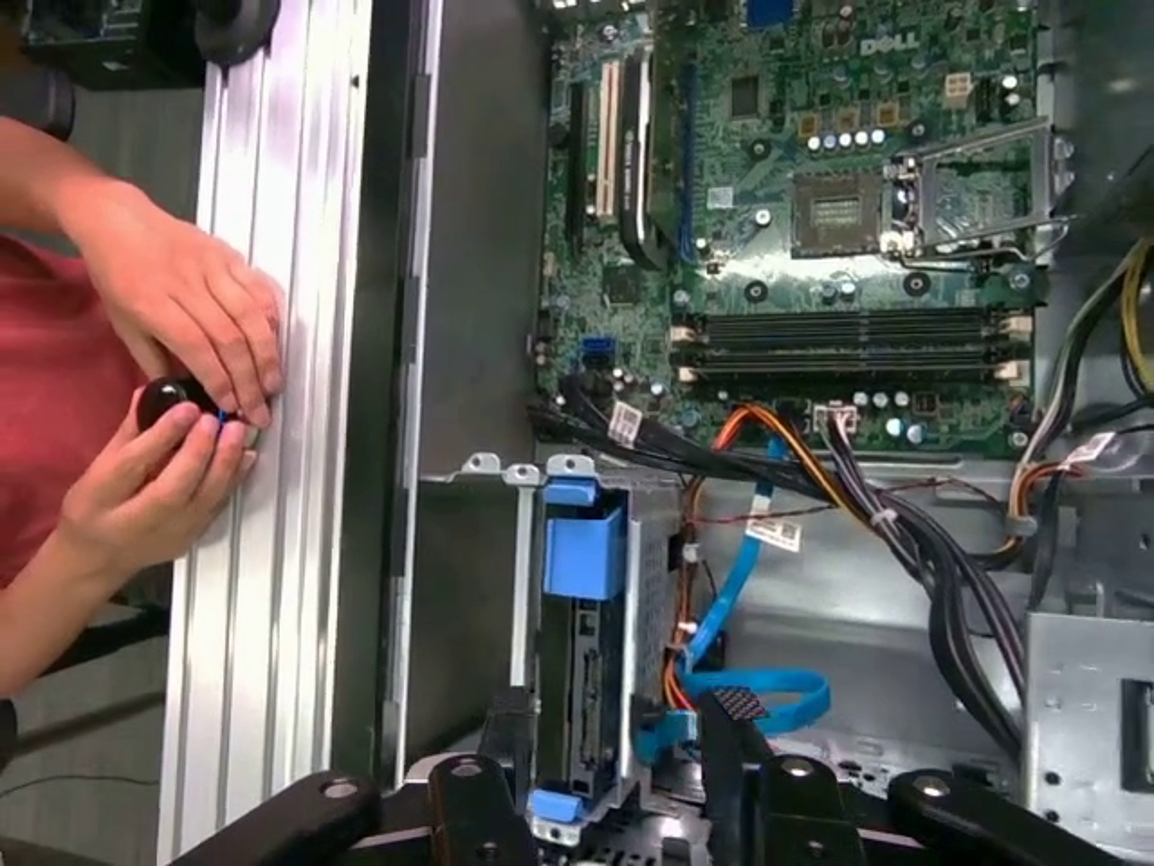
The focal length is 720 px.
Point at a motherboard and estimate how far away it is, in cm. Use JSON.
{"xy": [799, 208], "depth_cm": 36.0}
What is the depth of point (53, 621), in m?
0.533
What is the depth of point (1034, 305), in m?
0.325
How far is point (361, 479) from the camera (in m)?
0.256
